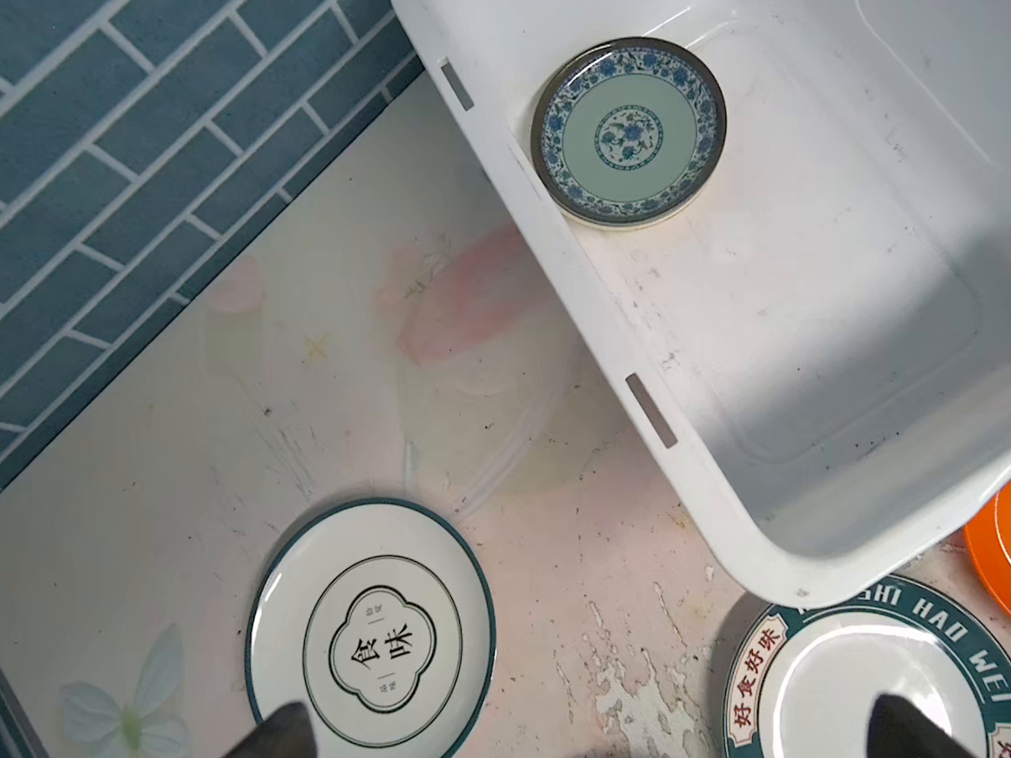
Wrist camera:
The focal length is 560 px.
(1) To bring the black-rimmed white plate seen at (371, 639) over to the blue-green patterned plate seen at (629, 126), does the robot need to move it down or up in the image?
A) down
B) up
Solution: B) up
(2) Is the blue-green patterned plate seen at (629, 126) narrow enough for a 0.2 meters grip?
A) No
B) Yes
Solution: B) Yes
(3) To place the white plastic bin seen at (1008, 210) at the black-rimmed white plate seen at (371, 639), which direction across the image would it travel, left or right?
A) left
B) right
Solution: A) left
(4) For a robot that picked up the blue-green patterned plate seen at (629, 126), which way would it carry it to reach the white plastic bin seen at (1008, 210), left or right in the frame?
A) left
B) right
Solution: B) right
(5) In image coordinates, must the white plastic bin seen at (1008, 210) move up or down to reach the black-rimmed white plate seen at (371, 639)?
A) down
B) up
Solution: A) down
